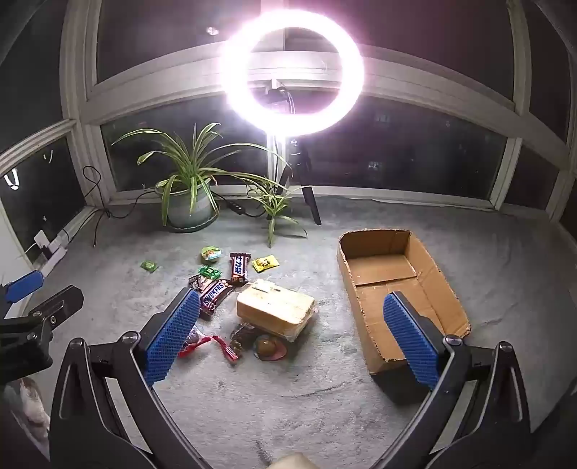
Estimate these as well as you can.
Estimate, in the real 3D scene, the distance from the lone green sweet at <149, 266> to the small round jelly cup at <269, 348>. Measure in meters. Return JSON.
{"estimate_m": 0.324}
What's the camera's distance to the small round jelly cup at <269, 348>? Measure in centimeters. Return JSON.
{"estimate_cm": 28.3}
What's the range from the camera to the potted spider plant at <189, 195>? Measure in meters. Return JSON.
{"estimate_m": 0.472}
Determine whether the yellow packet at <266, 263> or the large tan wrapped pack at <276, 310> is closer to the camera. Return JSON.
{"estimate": "large tan wrapped pack"}
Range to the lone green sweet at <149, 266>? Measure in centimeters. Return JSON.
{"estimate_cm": 41.8}
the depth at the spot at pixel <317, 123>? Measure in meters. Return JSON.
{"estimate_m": 0.400}
